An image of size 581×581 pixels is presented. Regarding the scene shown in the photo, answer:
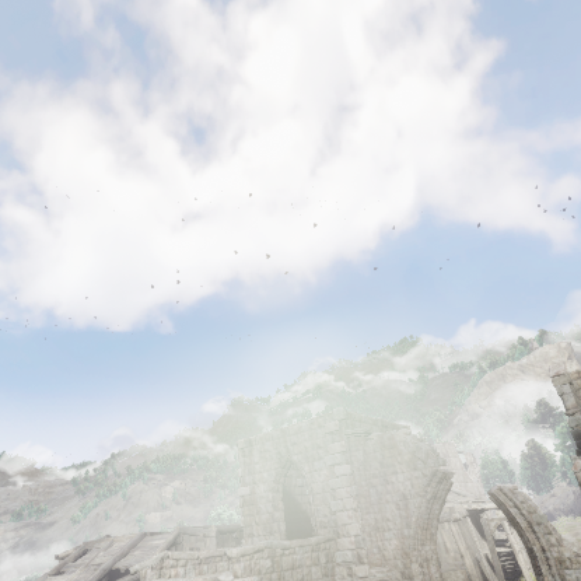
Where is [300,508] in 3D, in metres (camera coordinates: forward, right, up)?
(21.60, 0.47, -11.05)

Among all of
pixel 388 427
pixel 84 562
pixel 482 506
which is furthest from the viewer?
pixel 482 506

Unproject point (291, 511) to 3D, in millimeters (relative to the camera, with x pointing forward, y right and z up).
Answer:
(21075, 55, -10920)

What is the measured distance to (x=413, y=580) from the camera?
14.3 meters

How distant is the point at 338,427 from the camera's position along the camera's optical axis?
17.5 m

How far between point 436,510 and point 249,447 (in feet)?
28.5

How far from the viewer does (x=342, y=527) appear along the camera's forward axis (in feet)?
52.5

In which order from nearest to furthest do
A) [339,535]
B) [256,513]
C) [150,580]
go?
1. [150,580]
2. [339,535]
3. [256,513]

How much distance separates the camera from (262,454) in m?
19.6

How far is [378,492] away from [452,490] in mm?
26194

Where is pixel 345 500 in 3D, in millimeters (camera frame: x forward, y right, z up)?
(16229, 2027, -7966)

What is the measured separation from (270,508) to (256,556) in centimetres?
526

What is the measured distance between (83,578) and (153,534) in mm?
4415

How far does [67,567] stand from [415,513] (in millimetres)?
20446

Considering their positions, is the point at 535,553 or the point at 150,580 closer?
the point at 535,553

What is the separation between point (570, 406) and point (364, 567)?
9.65 meters

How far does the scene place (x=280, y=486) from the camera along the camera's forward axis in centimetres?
1853

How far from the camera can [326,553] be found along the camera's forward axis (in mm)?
15557

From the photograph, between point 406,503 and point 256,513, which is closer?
point 406,503

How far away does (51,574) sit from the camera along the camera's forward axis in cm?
2350

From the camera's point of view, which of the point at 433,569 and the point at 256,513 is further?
the point at 256,513

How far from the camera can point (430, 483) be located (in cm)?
1494

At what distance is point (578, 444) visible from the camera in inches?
600
